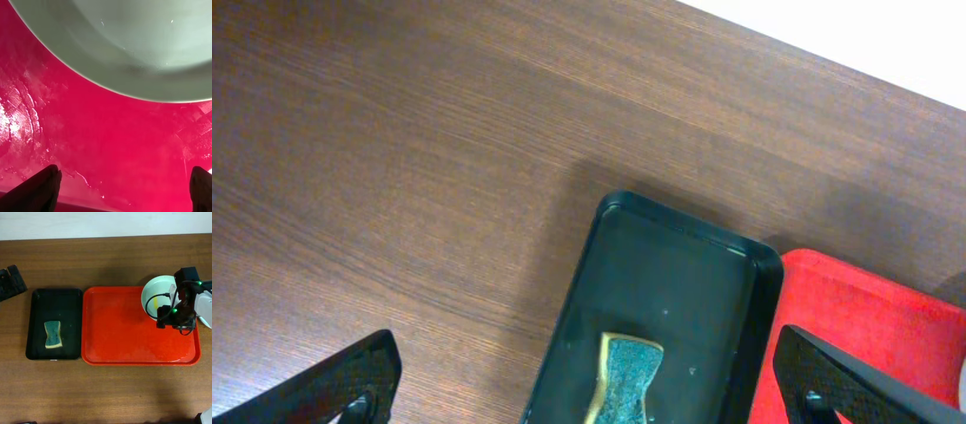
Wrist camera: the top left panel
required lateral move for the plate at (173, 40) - Right.
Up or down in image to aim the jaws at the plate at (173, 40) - Up.
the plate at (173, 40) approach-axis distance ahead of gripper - 5 centimeters.
